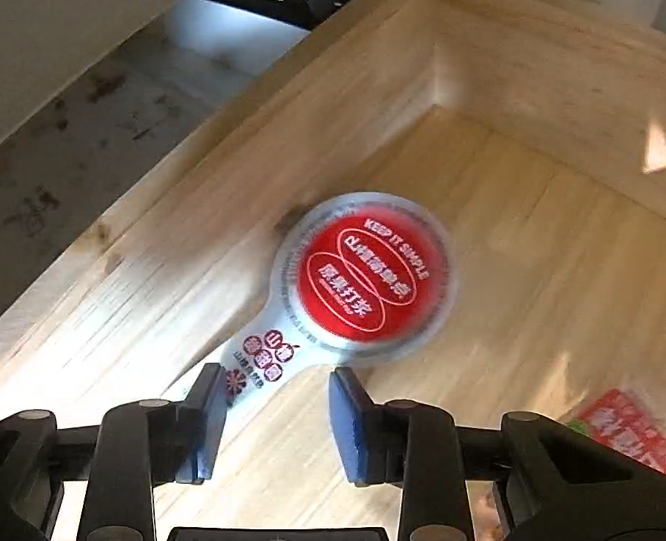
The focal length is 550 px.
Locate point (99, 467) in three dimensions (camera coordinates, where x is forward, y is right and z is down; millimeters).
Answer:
(76, -35, 31)

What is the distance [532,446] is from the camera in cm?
8.4

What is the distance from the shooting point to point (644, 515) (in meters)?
0.061

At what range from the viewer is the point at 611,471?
0.249 ft

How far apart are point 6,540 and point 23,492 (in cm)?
1.5

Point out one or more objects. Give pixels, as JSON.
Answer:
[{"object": "red-capped pouch", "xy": [359, 278]}, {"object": "pale wooden drawer", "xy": [531, 234]}]

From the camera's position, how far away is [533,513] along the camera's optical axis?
0.226 feet

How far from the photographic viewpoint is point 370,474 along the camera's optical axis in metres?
0.106

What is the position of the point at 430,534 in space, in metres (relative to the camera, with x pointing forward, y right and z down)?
(0.065, 0.013, 0.034)

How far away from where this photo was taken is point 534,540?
0.060 metres

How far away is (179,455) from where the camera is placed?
3.90 inches

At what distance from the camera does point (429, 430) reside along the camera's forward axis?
9.4 centimetres
